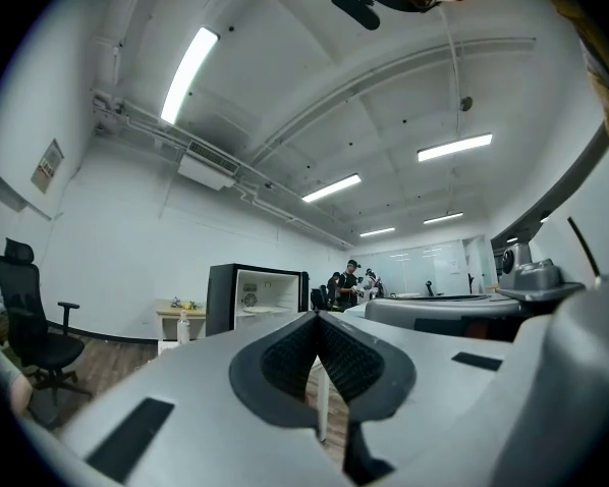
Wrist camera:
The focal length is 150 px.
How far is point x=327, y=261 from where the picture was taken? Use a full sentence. Point x=327, y=261 is at a depth of 5.02 meters.
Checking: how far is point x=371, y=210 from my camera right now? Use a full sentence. Judging by eye, point x=371, y=210 is 4.69 meters from the camera.
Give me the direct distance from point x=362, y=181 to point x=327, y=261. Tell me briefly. Straight-line distance, point x=362, y=181 to point x=327, y=261: 2.73 meters.
